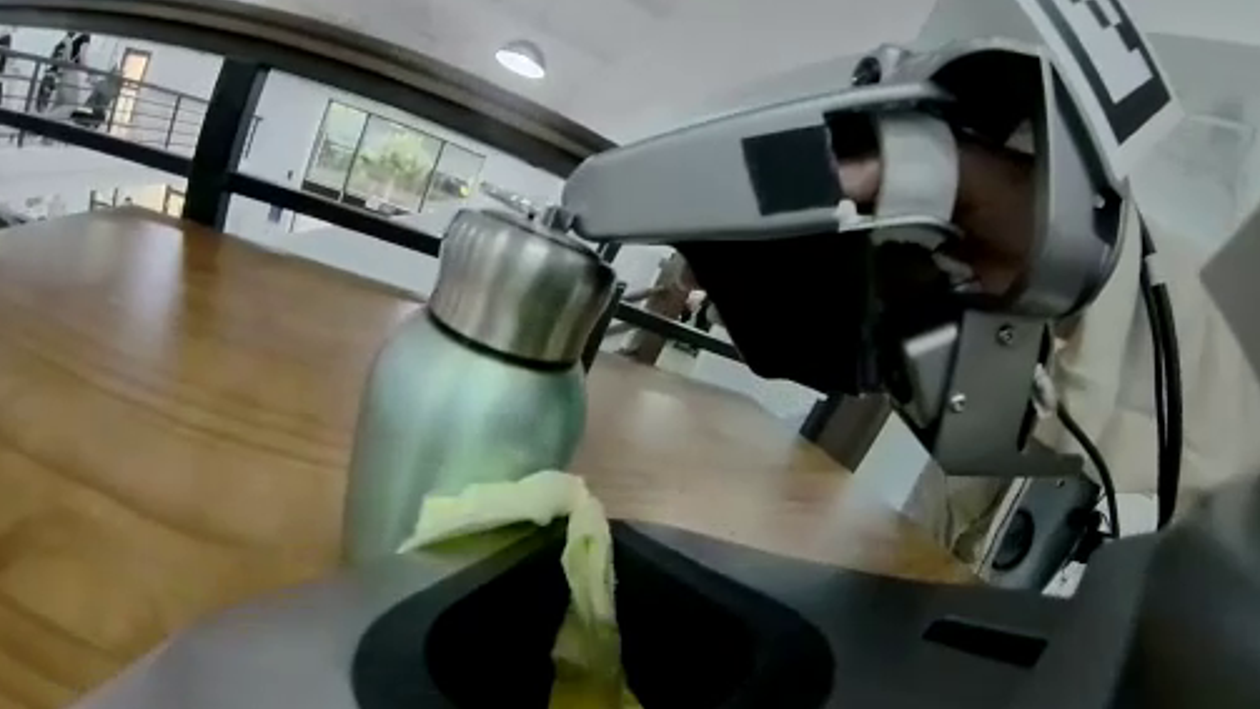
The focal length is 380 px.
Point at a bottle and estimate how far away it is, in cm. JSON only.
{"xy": [479, 384], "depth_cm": 9.4}
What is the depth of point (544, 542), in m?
0.074
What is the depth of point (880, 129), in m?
0.071
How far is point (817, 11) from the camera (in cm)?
152.3
